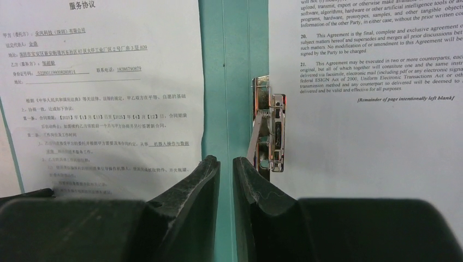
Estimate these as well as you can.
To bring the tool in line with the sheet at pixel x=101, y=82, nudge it left.
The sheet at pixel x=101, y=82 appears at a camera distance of 21.9cm.
